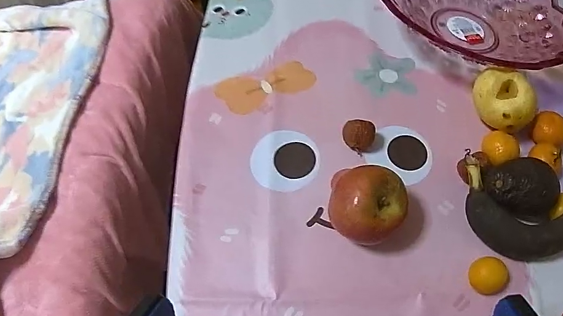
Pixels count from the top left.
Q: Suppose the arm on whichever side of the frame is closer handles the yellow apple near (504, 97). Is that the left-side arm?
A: No
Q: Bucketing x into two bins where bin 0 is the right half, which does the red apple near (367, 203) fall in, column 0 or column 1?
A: Column 0
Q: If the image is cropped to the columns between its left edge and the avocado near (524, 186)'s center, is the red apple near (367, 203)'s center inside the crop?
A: Yes
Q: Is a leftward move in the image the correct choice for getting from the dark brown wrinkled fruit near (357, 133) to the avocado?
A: No
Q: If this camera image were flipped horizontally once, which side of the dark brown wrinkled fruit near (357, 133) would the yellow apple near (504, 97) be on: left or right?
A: Left
